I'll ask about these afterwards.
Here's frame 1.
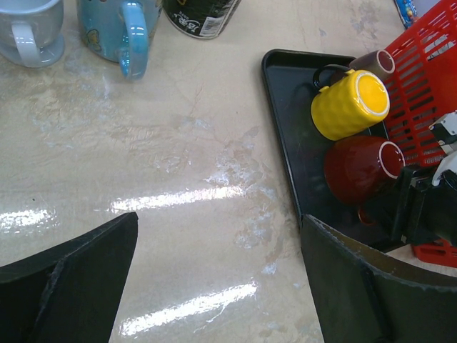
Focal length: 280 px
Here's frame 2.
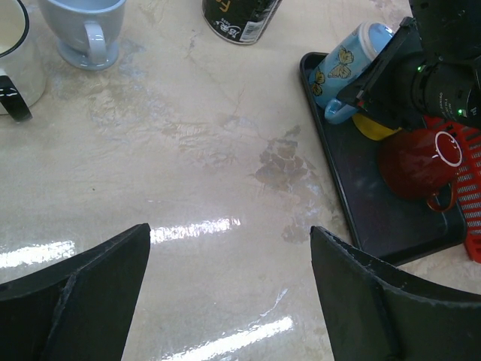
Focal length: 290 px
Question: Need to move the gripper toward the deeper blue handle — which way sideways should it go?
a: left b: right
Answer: b

